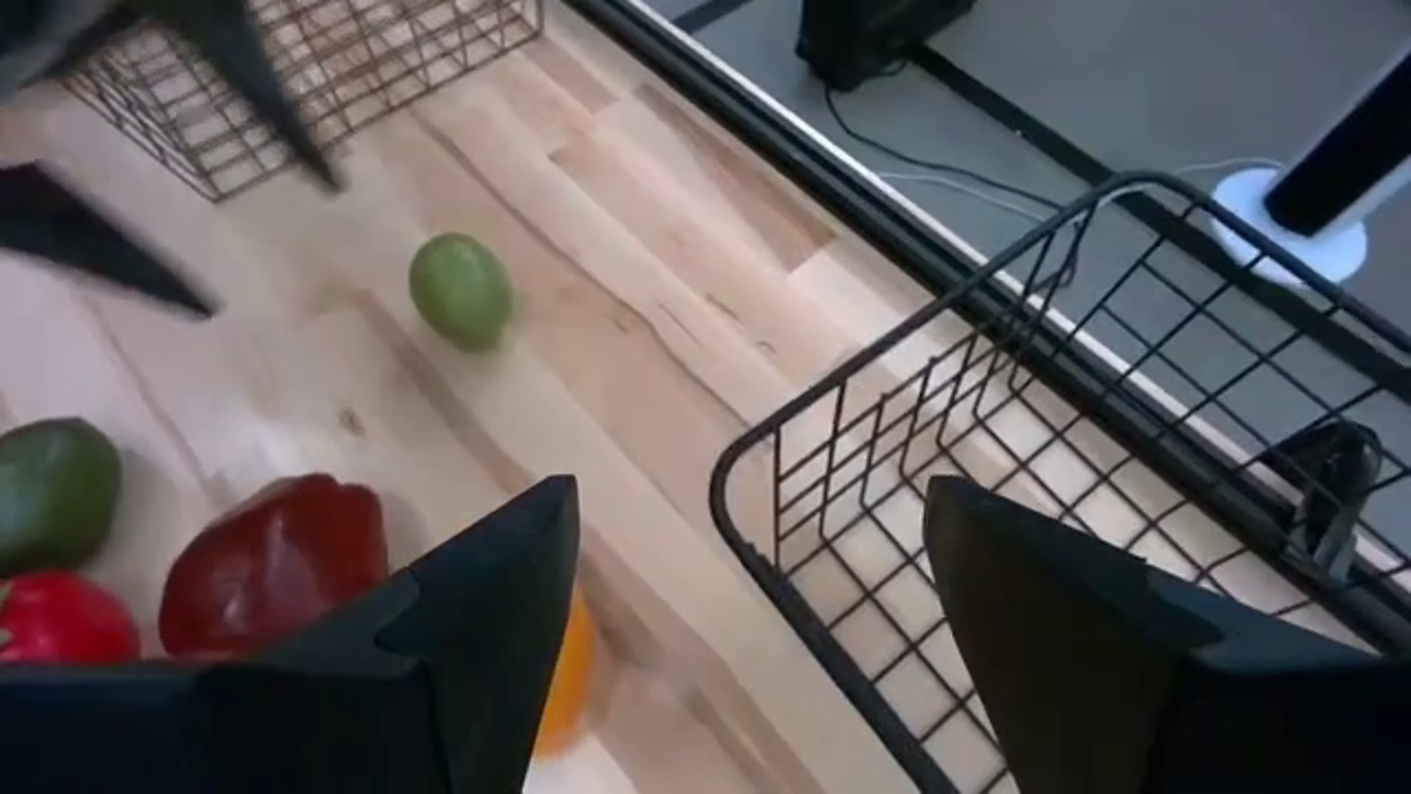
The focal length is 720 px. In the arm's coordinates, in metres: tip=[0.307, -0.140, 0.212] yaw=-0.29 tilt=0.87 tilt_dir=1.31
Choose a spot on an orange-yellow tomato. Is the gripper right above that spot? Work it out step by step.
Orange-yellow tomato: pixel (565, 706)
Where the gripper would land: (748, 691)
Offset right in the picture: about -0.069 m
Offset up in the picture: about -0.010 m
Picture right, in the arm's axes = (cos(yaw), sin(yaw)) = (cos(-0.29), sin(-0.29)) = (0.958, -0.286)
Picture up, in the arm's axes = (-sin(yaw), cos(yaw)) = (0.286, 0.958)
Move = offset right * picture right + offset up * picture up = -0.069 * (0.958, -0.286) + (-0.010) * (0.286, 0.958) = (-0.069, 0.010) m
Target = tip + move = (0.307, -0.140) + (-0.069, 0.010) = (0.238, -0.130) m
Length of the move = sqrt((-0.069)^2 + 0.010^2) = 0.070 m
Lined up (within 0.02 m)? 0.070 >= 0.02, so no
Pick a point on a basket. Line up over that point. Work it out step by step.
Basket: pixel (1085, 400)
Where the gripper would land: (748, 691)
Offset right in the picture: about 0.169 m
Offset up in the picture: about 0.130 m
Picture right, in the arm's axes = (cos(yaw), sin(yaw)) = (cos(-0.29), sin(-0.29)) = (0.958, -0.286)
Picture up, in the arm's axes = (-sin(yaw), cos(yaw)) = (0.286, 0.958)
Move = offset right * picture right + offset up * picture up = 0.169 * (0.958, -0.286) + 0.130 * (0.286, 0.958) = (0.199, 0.076) m
Target = tip + move = (0.307, -0.140) + (0.199, 0.076) = (0.506, -0.064) m
Length of the move = sqrt(0.199^2 + 0.076^2) = 0.213 m
Lined up before moving (within 0.02 m)? 0.213 >= 0.02, so no
